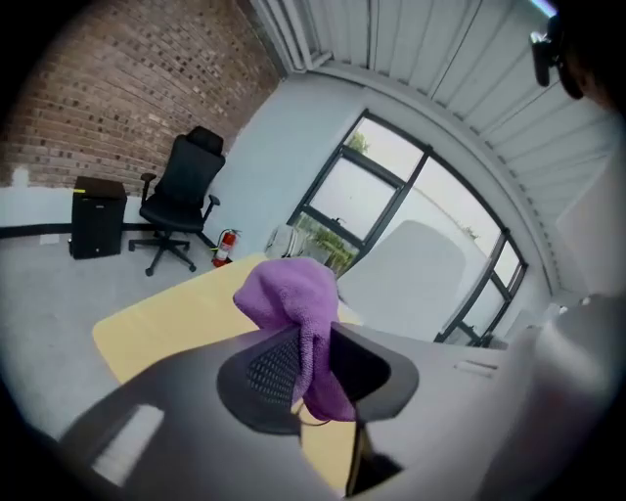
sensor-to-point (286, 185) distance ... 5ft
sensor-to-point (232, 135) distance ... 5ft
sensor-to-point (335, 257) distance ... 6ft
